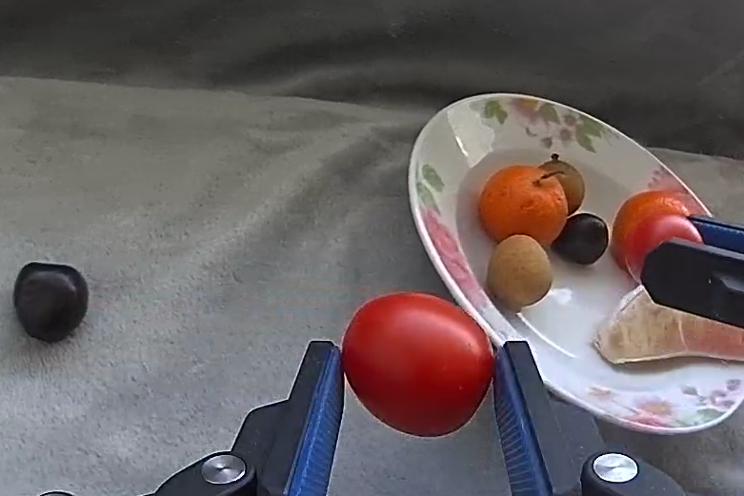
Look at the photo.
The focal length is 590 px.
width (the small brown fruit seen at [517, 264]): 2.5 centimeters
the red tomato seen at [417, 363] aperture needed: 3.1 centimeters
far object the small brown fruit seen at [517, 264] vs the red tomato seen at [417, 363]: the small brown fruit
